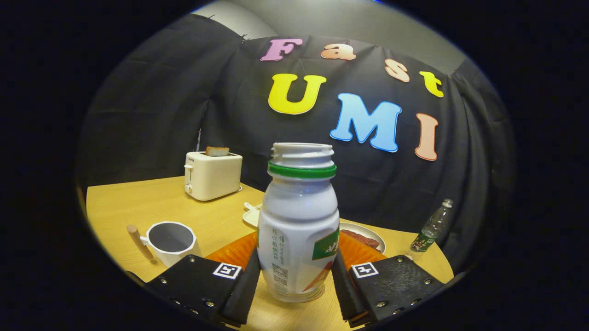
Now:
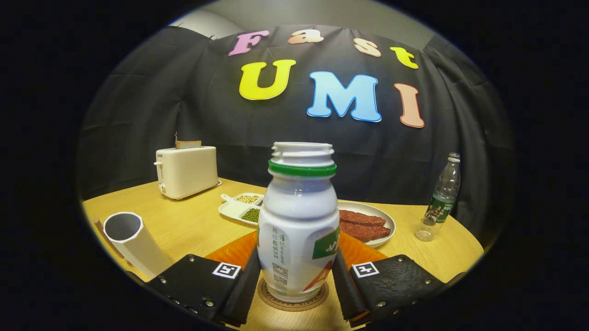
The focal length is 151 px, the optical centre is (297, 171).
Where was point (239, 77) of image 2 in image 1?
[269, 86]
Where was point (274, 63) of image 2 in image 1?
[305, 78]
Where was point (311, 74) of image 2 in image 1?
[339, 95]
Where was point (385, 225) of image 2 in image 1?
[377, 248]
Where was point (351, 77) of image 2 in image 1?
[377, 103]
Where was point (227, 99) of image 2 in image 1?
[255, 107]
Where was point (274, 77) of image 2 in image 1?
[303, 92]
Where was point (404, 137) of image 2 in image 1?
[415, 169]
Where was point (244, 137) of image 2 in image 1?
[268, 148]
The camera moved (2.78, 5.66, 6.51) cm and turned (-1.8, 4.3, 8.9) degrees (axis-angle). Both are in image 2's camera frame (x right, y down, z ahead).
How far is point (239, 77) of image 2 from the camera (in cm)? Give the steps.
Match in image 1: (269, 86)
Lens distortion: too large to triangulate
Depth by eye ≈ 64.4 cm
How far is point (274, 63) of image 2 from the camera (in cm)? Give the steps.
Match in image 1: (305, 78)
Lens distortion: too large to triangulate
Depth by eye ≈ 59.3 cm
